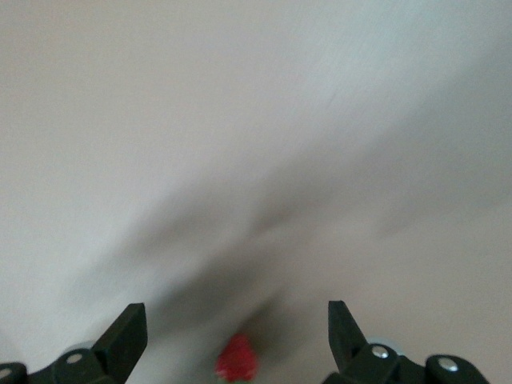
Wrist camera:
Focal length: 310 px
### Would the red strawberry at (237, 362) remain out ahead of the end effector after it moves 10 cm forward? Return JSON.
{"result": false}

